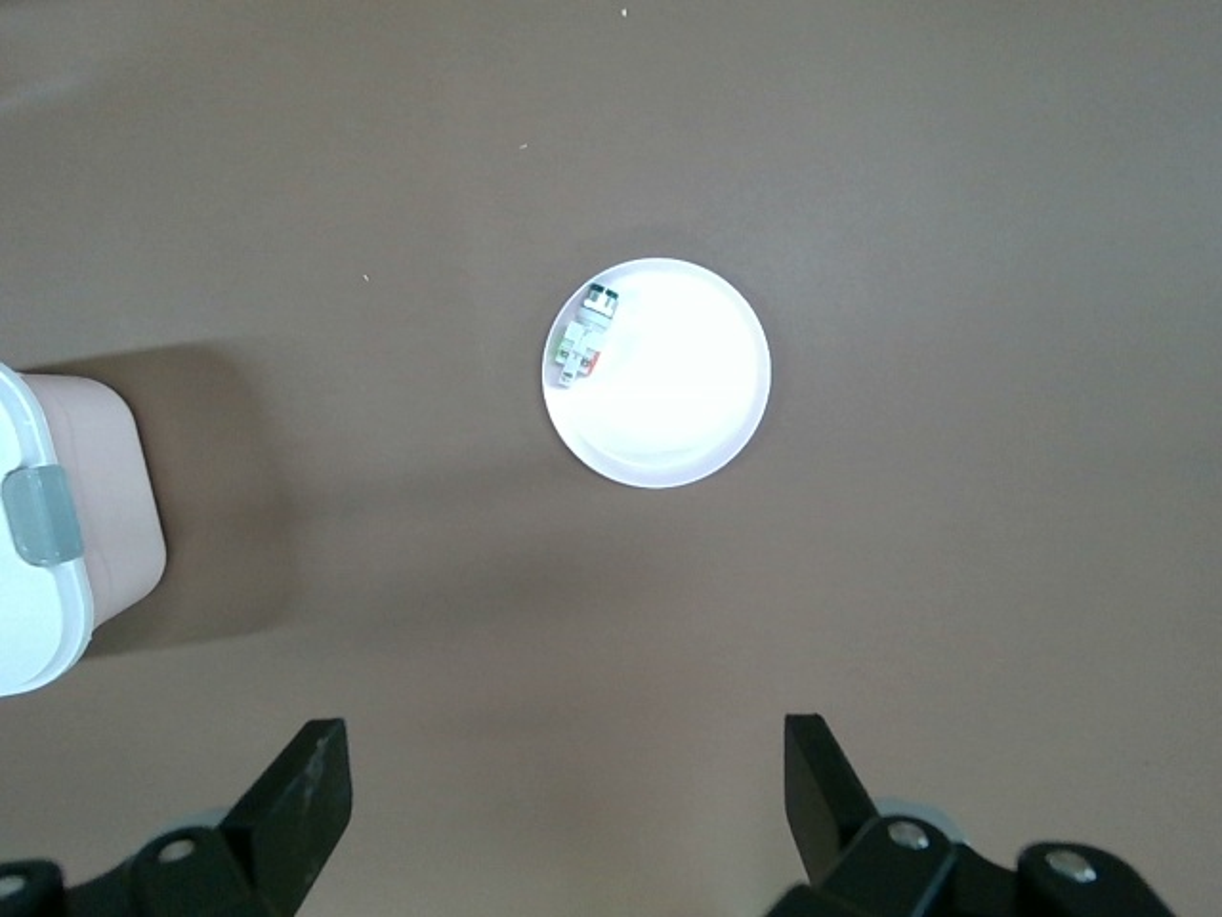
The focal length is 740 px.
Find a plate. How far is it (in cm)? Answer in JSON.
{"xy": [673, 400], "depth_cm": 61.4}
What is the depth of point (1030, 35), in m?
0.57
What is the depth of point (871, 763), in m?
0.66
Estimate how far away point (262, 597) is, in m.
0.65
